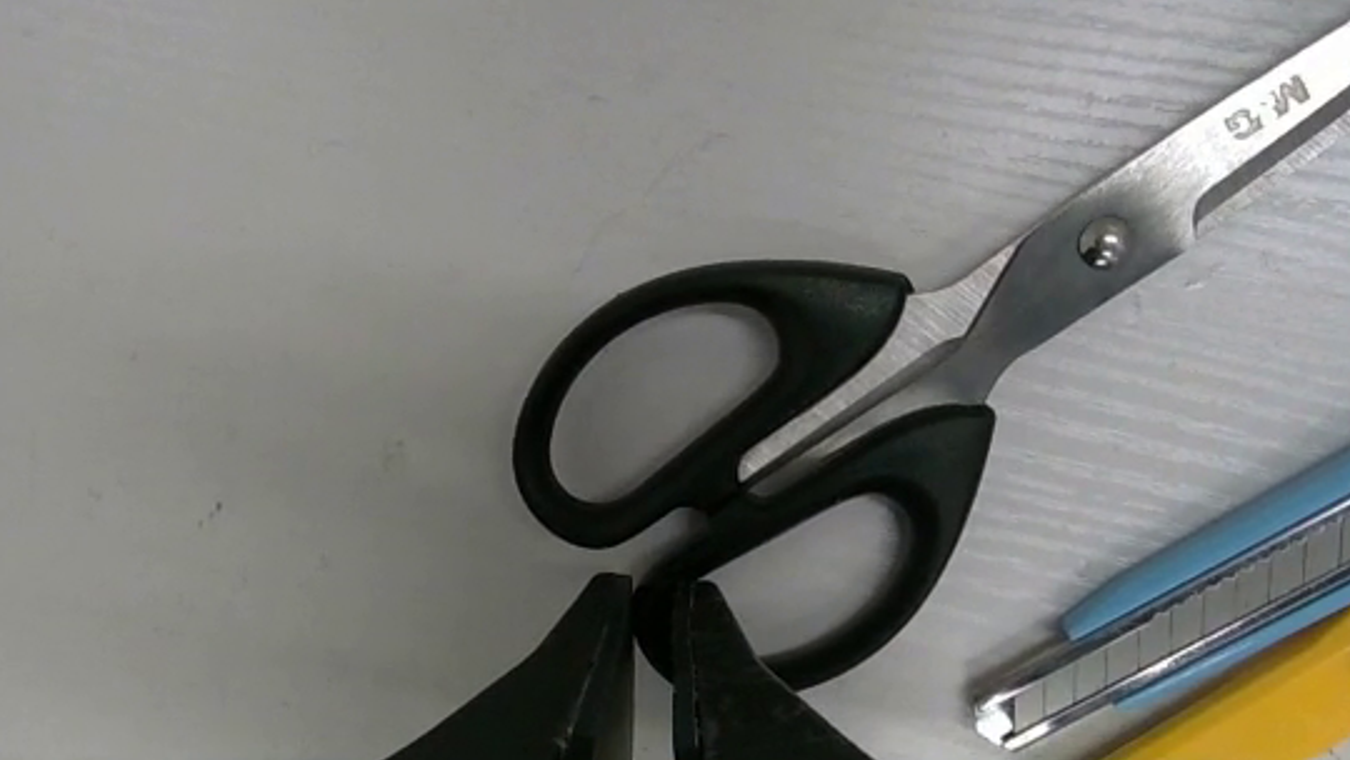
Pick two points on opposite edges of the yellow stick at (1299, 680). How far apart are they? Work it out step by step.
Physical size ≈ 1.7 cm
Endpoints: (1280, 644), (1335, 745)
Size in the image = √((1335 - 1280)² + (745 - 644)²) = 115 px
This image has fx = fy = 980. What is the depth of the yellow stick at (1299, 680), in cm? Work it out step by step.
Distance from the camera = focal length · physical size / size in the image = 980 · 1.7 / 115 = 14.5 cm
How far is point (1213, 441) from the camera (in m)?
0.136
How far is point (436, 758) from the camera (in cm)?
8.0
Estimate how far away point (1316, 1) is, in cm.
12.5
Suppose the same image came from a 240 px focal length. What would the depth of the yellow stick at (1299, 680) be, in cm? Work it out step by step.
Distance from the camera = focal length · physical size / size in the image = 240 · 1.7 / 115 = 3.5 cm
